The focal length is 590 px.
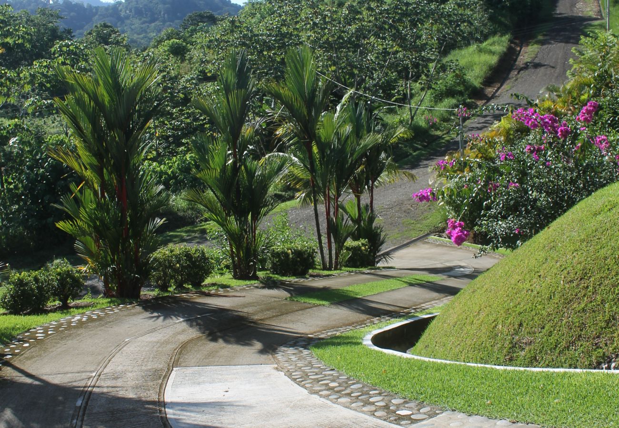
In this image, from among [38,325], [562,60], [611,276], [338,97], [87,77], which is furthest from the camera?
[562,60]

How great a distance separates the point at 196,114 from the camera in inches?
1155

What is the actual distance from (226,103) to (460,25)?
87.7 feet

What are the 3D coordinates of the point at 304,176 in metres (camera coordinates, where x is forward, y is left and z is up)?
(14.56, 0.11, 0.94)

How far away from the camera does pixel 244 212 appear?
1234cm

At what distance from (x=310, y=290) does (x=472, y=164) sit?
393 centimetres

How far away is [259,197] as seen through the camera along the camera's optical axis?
12320 millimetres

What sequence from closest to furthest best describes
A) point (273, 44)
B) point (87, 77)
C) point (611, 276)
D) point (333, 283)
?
point (611, 276) → point (87, 77) → point (333, 283) → point (273, 44)

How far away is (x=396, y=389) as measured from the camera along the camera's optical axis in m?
5.14

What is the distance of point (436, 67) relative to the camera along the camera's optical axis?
1357 inches

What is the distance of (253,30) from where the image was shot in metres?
29.7

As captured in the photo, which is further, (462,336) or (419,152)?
(419,152)

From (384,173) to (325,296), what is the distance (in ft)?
23.7

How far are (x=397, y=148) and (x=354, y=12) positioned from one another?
8.08 m

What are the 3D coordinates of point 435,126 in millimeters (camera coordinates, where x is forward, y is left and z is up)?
(35312, -7573, 5282)

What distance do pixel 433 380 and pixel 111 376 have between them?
3287mm

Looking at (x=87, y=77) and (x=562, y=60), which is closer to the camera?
(x=87, y=77)

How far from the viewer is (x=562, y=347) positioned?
5.25 meters

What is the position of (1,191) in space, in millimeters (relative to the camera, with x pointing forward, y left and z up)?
(23172, 12165, 874)

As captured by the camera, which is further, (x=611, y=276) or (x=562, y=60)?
(x=562, y=60)

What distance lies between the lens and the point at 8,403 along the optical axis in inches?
210

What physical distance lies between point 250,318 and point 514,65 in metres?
42.4

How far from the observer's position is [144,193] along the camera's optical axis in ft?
35.0
